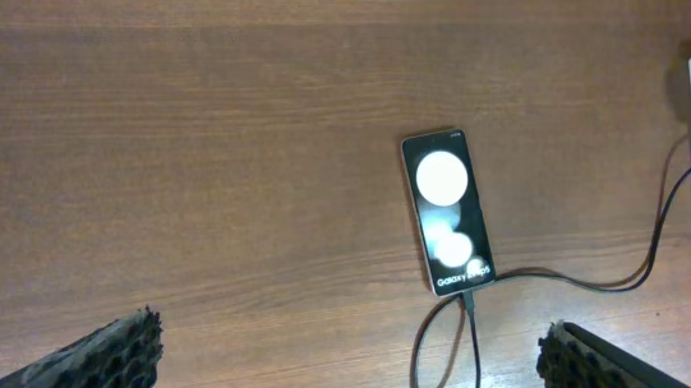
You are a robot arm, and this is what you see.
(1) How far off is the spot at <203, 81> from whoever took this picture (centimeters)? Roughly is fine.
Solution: 40
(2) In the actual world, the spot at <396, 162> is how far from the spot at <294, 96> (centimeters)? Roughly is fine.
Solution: 12
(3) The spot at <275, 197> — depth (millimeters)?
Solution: 405
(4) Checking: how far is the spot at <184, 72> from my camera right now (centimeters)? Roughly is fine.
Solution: 40
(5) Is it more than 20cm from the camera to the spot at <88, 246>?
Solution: Yes.
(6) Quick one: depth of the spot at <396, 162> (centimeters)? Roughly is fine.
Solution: 43
